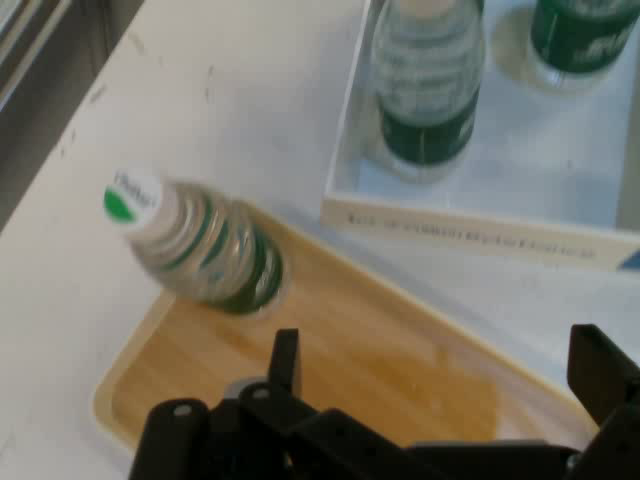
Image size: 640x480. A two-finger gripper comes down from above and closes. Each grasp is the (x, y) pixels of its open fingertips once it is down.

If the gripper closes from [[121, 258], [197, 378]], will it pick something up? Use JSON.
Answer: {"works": false, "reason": "slips"}

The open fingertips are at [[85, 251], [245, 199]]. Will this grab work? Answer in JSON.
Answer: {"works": true}

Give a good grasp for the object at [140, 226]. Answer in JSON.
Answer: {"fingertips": [[94, 263], [238, 201]]}

